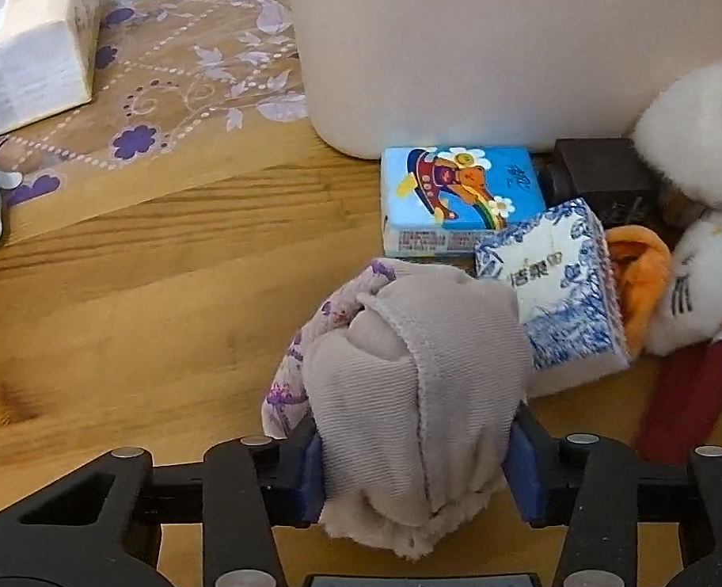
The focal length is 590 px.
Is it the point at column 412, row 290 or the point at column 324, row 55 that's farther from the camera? The point at column 324, row 55.
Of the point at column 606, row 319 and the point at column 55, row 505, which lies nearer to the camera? The point at column 55, row 505 is nearer the lens.
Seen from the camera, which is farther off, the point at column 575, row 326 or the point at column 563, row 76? The point at column 563, row 76 sits farther back.
